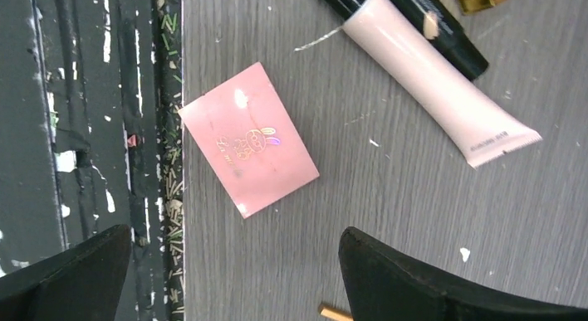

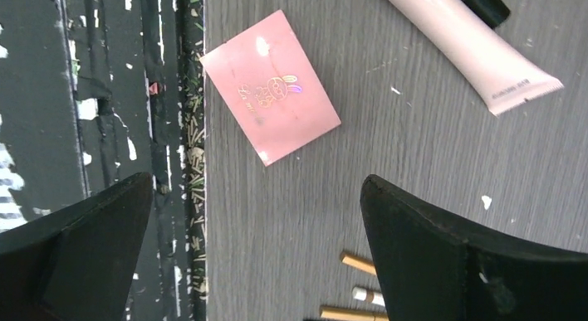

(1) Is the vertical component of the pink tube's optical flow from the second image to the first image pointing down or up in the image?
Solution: Down.
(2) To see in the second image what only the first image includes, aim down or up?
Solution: Up.
